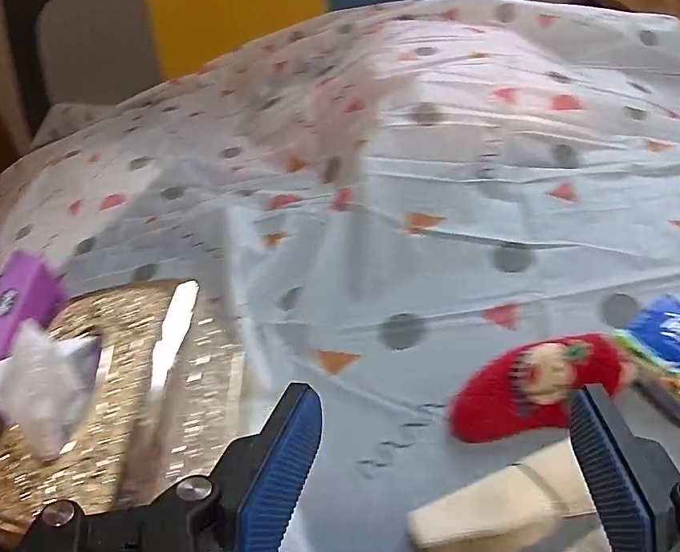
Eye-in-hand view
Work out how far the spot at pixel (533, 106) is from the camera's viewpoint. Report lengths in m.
approximately 0.446m

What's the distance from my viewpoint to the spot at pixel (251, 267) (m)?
approximately 0.417m

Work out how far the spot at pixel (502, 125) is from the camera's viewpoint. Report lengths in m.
approximately 0.431m

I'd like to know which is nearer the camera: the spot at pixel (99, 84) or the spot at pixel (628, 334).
the spot at pixel (628, 334)

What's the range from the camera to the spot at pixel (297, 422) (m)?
approximately 0.105m

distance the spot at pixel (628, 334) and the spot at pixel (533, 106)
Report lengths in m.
approximately 0.286m

